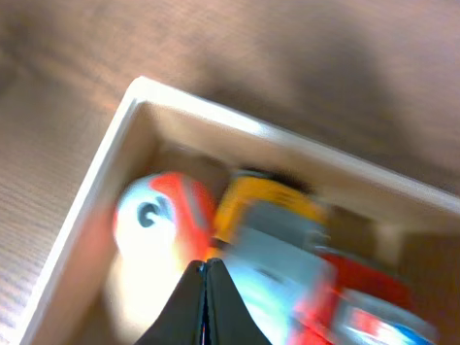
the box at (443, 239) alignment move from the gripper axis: Right 140 mm, then down 42 mm.
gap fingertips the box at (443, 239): 166 mm.
